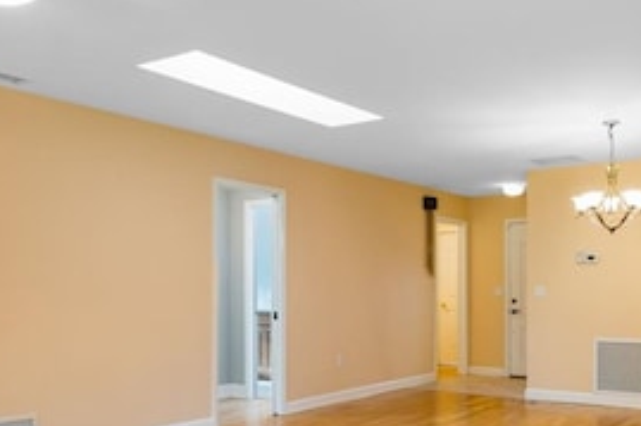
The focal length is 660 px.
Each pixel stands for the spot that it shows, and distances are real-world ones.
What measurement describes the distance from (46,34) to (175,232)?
7.45 feet

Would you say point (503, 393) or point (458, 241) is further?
point (458, 241)

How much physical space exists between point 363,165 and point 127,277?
299cm

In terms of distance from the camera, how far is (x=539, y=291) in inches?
286

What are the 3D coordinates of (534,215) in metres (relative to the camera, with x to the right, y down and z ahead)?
(2.50, 0.04, 7.44)

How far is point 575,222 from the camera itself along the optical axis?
7100 mm

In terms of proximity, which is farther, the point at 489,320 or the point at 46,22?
the point at 489,320

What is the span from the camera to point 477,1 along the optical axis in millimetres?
3187

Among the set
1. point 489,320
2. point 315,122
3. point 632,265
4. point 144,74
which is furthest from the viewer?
point 489,320

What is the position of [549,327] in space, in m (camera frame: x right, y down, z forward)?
(2.61, 1.31, 7.14)

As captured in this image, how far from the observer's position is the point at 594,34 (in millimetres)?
3512

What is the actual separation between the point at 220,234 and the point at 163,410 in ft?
9.22

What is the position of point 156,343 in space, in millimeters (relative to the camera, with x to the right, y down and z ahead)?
(-1348, 1128, 5659)

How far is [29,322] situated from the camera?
4.90 m

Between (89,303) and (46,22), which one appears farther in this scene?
(89,303)

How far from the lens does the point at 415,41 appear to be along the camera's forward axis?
12.2ft

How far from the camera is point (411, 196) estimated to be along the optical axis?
8.64 metres

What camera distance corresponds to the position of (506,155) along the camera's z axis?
21.8ft

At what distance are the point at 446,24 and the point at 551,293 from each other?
4569 millimetres

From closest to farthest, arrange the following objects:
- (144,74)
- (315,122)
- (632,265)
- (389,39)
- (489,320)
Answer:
(389,39)
(144,74)
(315,122)
(632,265)
(489,320)

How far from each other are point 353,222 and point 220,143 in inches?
80.2

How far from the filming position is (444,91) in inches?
181

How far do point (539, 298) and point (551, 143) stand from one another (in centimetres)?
201
